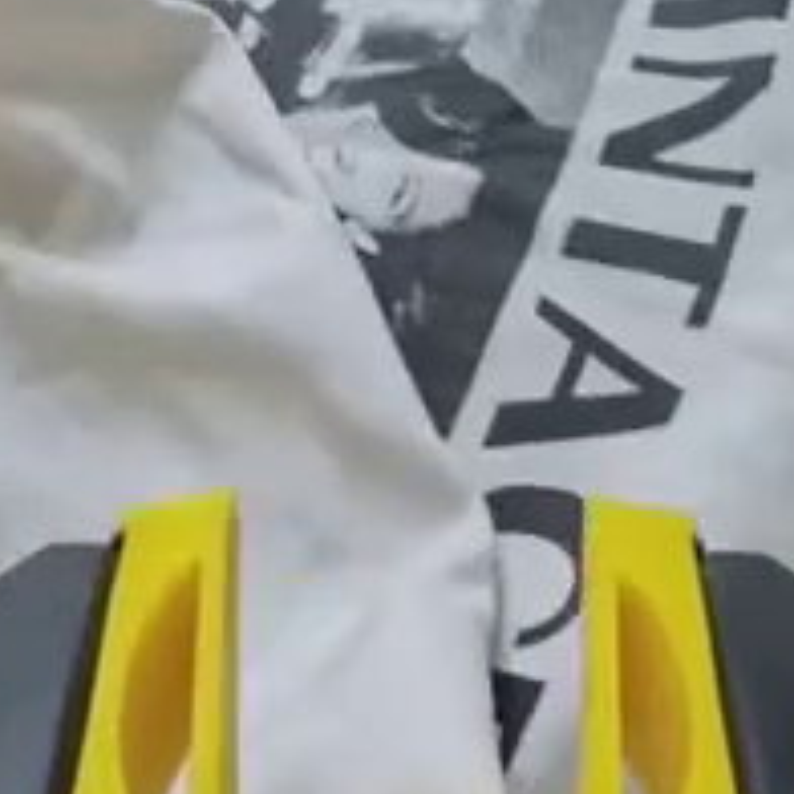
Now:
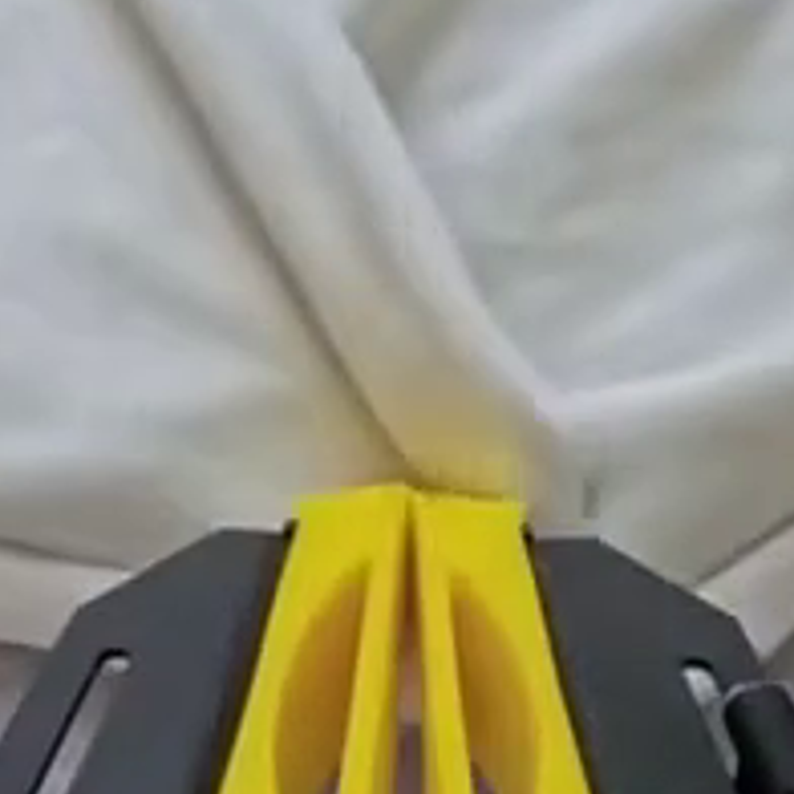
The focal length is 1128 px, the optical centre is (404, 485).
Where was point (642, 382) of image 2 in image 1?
out of view
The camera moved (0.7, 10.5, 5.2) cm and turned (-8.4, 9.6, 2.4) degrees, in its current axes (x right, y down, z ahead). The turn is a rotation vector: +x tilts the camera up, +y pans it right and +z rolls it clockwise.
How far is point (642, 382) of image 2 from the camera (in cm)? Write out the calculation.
Same point in image 1: out of view, so can't triangulate
Depth by eye ≈ 14.3 cm
